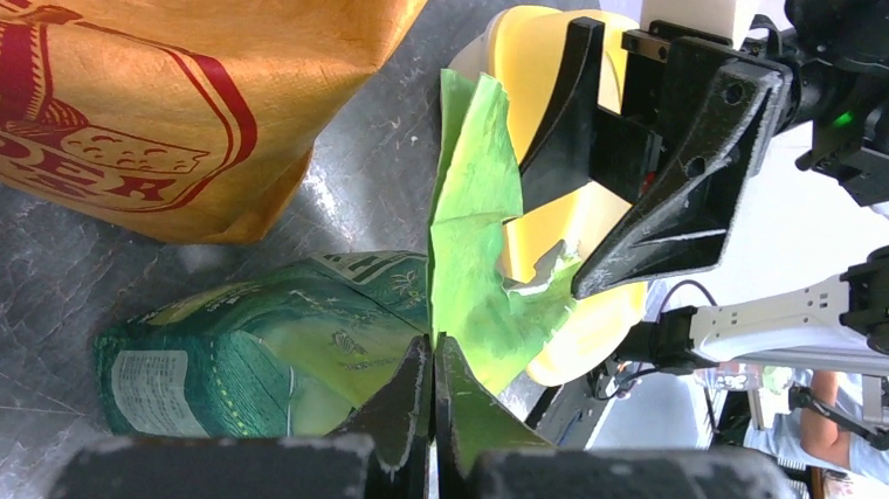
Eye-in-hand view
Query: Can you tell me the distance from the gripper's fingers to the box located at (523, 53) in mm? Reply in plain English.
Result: 347 mm in a straight line.
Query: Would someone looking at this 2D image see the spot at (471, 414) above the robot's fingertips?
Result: No.
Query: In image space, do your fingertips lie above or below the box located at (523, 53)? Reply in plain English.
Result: The fingertips appear below the box located at (523, 53) in the image.
